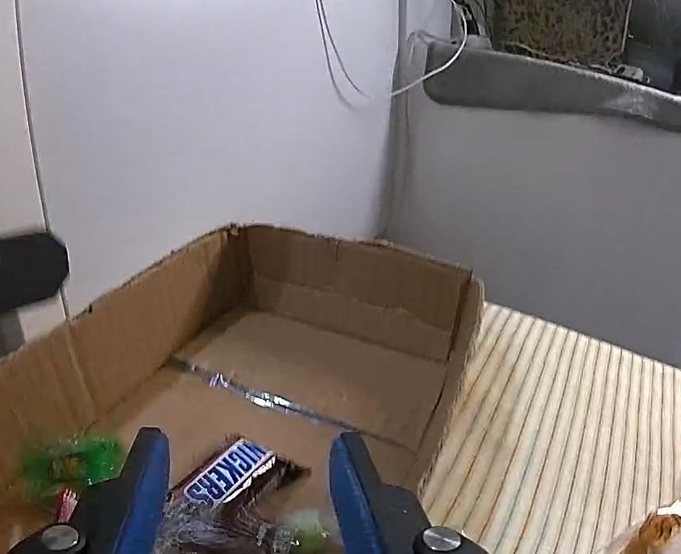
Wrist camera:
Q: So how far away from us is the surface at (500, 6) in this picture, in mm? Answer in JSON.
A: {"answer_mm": 1165}
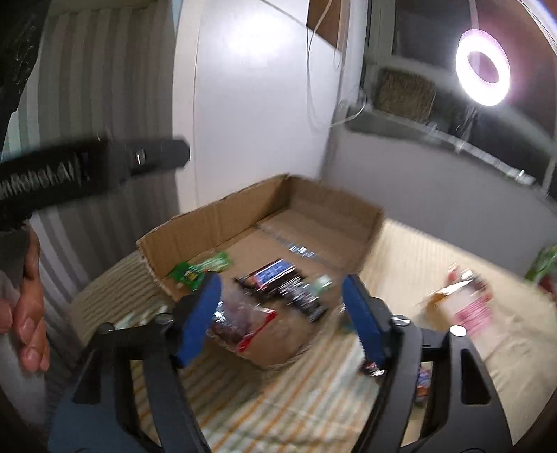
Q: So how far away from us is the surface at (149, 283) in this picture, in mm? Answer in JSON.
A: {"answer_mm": 199}
